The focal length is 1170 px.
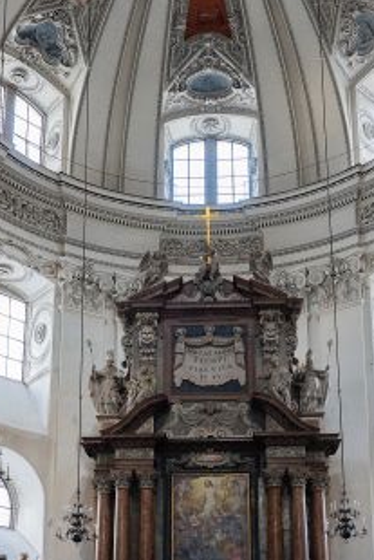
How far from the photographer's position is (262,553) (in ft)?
70.0

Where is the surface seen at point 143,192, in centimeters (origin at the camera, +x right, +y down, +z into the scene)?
(-99, -200, 2646)

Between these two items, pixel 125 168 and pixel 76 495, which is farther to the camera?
pixel 125 168

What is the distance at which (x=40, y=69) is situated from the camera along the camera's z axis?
2534cm

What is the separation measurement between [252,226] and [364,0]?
18.0ft

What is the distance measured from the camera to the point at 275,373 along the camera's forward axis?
22630 millimetres

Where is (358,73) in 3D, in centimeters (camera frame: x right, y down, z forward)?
(377, -454, 2532)

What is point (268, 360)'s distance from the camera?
22.7 m

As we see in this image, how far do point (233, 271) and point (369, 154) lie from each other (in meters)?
3.93

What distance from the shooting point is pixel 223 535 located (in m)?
21.6

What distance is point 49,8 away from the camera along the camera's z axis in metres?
24.7

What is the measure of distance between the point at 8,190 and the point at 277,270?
6048 mm

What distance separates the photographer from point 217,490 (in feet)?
71.6

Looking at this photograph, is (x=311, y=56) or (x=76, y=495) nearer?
(x=76, y=495)

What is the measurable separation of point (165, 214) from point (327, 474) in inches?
282

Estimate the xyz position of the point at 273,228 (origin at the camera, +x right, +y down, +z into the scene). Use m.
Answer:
(1.92, -1.14, 25.74)

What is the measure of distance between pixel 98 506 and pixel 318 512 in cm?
404

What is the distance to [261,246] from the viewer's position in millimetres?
25708

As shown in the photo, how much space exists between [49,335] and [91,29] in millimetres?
6872

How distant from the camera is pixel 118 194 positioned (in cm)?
2553
